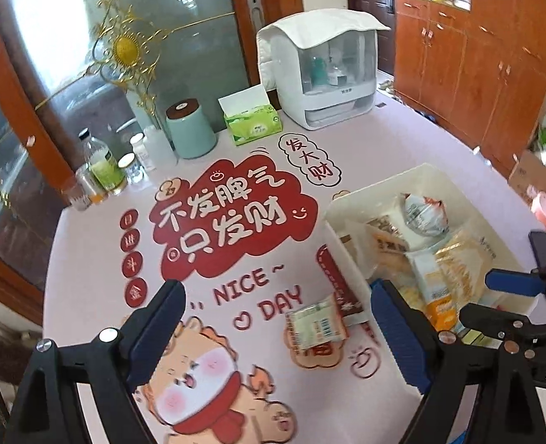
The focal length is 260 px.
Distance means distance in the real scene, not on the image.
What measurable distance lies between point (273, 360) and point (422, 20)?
2.28 m

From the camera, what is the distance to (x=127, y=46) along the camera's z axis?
44.0 cm

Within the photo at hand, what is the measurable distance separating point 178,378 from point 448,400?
1.262ft

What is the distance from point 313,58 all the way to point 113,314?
2.191 feet

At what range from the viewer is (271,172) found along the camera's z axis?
55.8 cm

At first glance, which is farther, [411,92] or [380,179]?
[411,92]

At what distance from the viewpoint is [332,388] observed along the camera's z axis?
0.29 m

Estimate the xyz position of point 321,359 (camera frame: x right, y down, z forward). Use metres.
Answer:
(0.067, 0.192, 0.316)

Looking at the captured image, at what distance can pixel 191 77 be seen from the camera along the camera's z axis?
59.0cm

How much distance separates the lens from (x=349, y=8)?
2.23 m

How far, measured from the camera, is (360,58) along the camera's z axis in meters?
0.52

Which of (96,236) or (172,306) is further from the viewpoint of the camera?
(96,236)

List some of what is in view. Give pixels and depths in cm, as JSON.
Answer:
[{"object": "pink printed tablecloth", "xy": [234, 410], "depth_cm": 28.4}, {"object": "dark red wrapper", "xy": [337, 286], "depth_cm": 37.9}, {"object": "green-and-white label", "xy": [316, 323], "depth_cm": 32.4}]

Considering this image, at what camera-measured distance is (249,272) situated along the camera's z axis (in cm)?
41.8

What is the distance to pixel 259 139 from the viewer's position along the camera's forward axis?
64.0 cm

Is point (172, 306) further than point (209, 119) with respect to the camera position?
No

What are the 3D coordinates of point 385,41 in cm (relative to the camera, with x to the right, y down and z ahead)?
(127.4, -203.8, 217.9)

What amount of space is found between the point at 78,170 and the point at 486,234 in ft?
2.96
